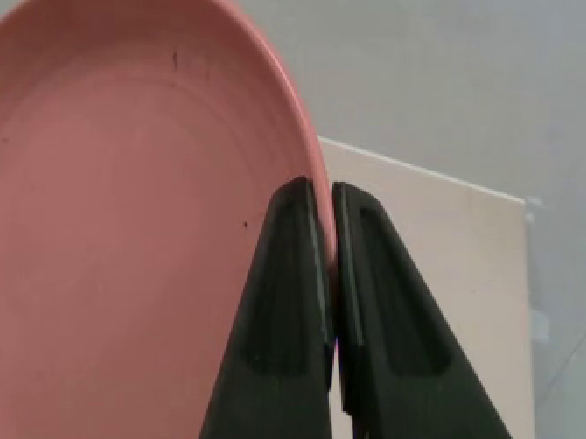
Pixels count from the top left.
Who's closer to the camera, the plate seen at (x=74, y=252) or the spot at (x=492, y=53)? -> The plate seen at (x=74, y=252).
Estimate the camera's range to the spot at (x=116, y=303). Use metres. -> 0.162m.
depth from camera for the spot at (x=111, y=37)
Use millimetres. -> 162mm.
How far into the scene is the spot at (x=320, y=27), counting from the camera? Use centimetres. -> 70.1cm.
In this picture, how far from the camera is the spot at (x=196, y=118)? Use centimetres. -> 15.2cm.
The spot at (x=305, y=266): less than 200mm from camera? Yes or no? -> Yes.
